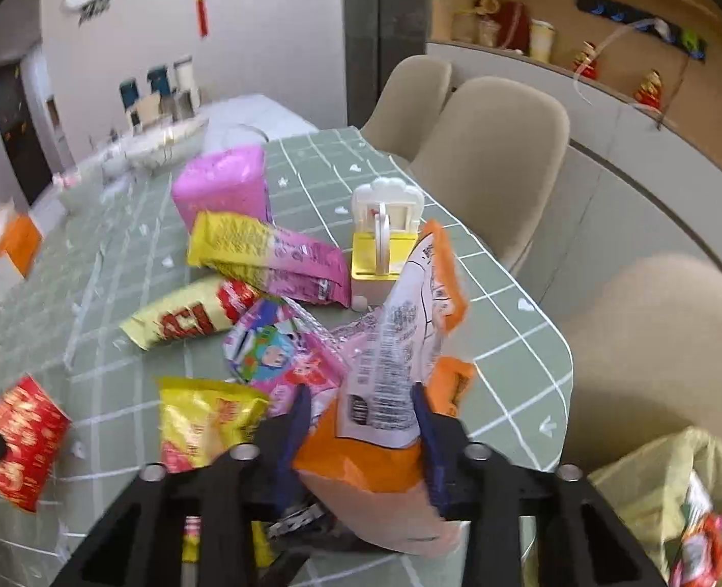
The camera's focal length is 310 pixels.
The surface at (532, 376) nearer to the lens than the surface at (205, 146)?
yes
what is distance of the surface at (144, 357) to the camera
0.213 m
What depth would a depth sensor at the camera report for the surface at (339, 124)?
1.947 m
